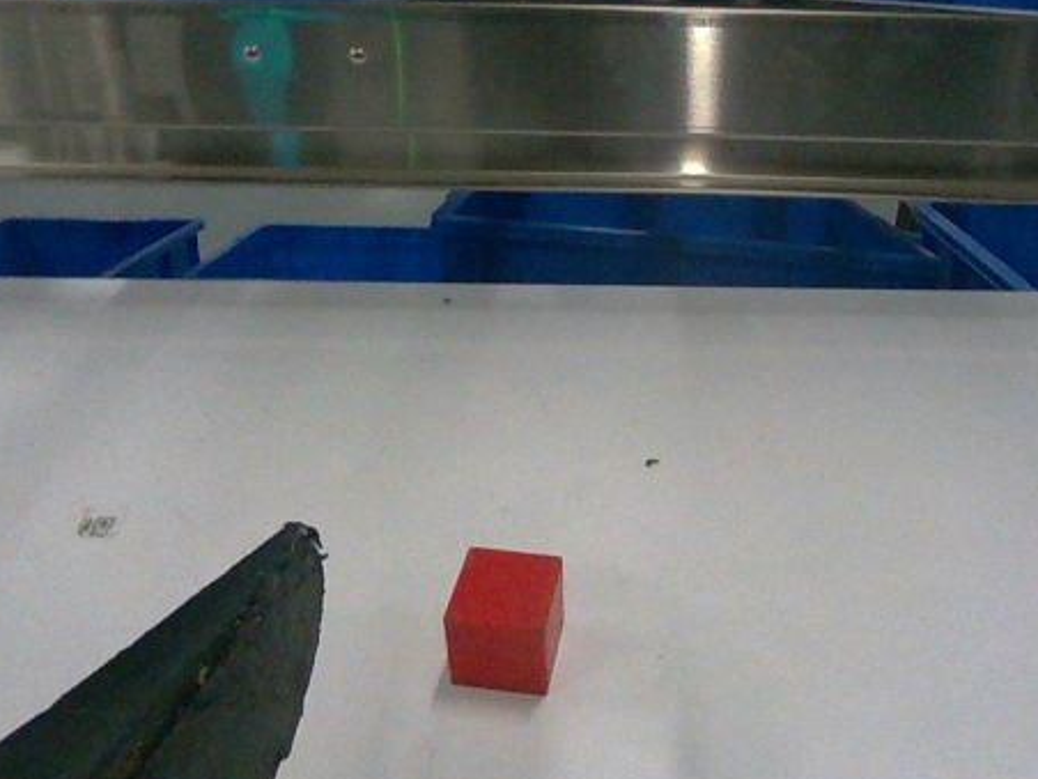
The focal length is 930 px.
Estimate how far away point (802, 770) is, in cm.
30.2
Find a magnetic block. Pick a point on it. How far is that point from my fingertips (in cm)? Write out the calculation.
Where the fingertips would meet: pixel (709, 569), depth ≈ 10.1 cm
Magnetic block: pixel (504, 612), depth ≈ 31.3 cm
Forward = object depth - fingertip depth = 31.3 - 10.1 = 21.2 cm
Right of the fingertips ≈ -5.1 cm
Down from the fingertips ≈ 6.2 cm
Total distance = √(forward² + right² + down²) = √(21.2² + (-5.1)² + 6.2²) = 22.7 cm
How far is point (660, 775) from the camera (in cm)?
29.9
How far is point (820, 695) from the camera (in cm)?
32.8
